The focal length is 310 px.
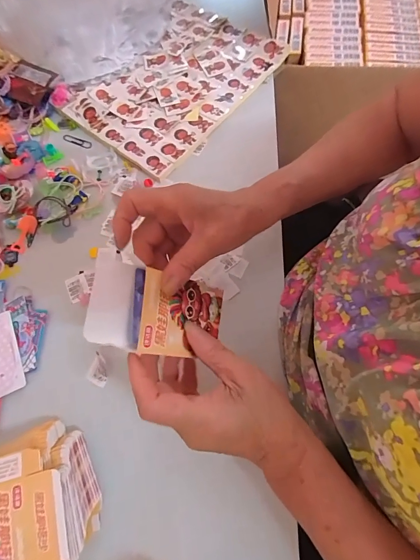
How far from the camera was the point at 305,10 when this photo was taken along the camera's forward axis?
0.533m

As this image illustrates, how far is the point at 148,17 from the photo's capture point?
18.53 inches

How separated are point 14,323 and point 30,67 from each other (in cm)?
36.4

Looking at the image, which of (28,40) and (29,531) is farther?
(28,40)

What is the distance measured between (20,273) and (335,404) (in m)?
0.360

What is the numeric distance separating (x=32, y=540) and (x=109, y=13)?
2.151 feet

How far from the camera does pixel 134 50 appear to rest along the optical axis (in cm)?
45.9

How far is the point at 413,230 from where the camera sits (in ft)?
0.678

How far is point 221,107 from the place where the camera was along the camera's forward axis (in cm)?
43.0

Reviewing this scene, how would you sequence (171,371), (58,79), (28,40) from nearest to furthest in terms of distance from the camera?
(171,371)
(28,40)
(58,79)

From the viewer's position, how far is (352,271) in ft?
0.904

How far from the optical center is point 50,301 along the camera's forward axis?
0.357 metres

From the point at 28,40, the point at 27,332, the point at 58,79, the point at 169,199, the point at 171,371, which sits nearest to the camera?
the point at 169,199

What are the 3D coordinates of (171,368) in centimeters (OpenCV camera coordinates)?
(-3.4, 7.5, 27.7)

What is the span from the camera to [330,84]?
1.524 ft

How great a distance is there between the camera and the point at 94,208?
1.277ft

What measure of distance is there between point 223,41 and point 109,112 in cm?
22.1

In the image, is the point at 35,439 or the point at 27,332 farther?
the point at 27,332

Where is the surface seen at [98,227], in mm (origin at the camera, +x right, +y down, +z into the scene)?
(-141, -67, 386)

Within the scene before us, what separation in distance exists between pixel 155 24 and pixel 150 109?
0.183 meters

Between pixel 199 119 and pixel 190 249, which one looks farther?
pixel 199 119

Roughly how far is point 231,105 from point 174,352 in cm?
36.0

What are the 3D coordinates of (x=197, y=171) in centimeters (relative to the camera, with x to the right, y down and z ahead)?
(-1.8, -15.0, 41.8)
